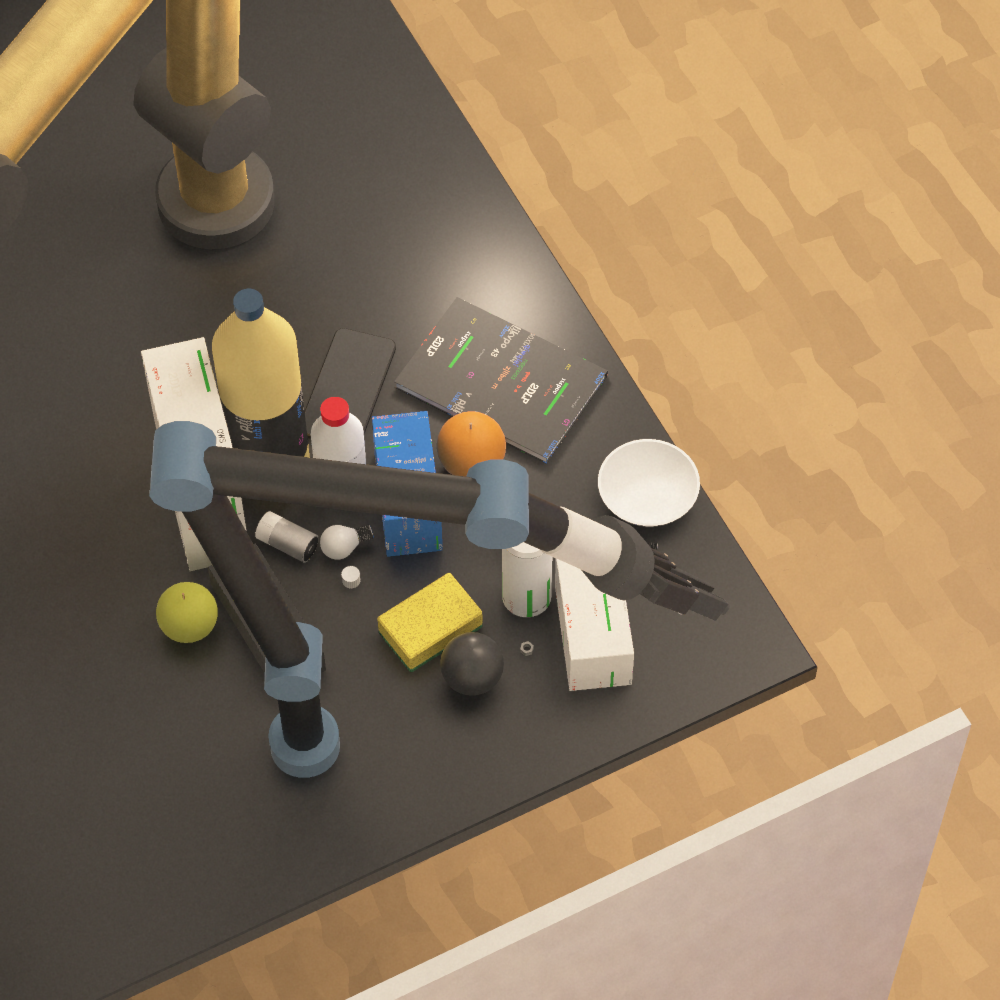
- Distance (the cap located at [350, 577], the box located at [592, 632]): 28 cm.
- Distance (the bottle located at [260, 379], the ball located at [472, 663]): 37 cm.
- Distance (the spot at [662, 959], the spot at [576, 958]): 15 cm.
